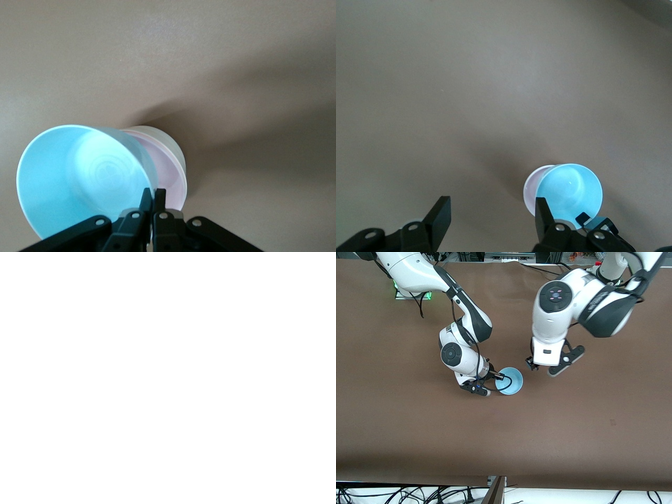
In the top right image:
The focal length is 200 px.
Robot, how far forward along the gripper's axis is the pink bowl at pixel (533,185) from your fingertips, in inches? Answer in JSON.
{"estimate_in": 10.7}
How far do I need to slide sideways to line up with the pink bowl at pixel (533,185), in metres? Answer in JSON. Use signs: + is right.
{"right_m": 0.070}
